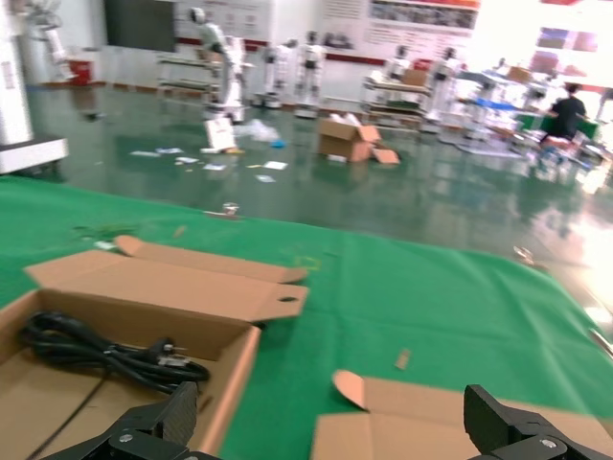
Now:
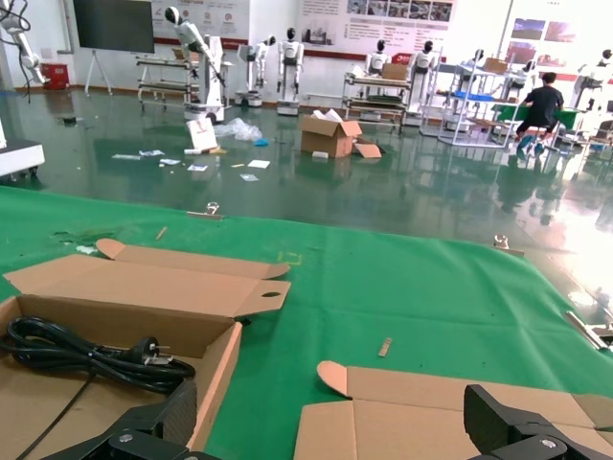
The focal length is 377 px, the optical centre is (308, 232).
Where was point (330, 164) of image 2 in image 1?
[346, 168]
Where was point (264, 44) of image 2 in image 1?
[285, 47]
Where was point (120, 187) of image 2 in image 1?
[137, 183]
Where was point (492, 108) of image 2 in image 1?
[513, 117]
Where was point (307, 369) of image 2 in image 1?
[323, 377]
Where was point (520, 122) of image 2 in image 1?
[541, 132]
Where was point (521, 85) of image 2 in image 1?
[543, 95]
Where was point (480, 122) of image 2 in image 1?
[500, 131]
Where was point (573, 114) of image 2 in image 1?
[595, 125]
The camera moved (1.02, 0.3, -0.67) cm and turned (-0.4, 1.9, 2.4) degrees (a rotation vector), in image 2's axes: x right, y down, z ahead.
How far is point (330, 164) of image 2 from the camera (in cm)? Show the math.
Same point in image 1: (346, 168)
Lens distortion: small
Corrected for the turn = (346, 168) rotated by (0.4, -1.9, -2.4) degrees = (331, 164)
Disparity in x = 331 - 330 = 1 px, too small to triangulate
Estimated depth ≈ 397.4 cm
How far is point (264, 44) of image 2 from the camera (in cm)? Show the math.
Same point in image 1: (285, 47)
Lens distortion: small
Corrected for the turn = (285, 47) rotated by (0.4, -1.9, -2.4) degrees = (264, 45)
Disparity in y = 45 - 44 = 1 px, too small to triangulate
Estimated depth ≈ 544.8 cm
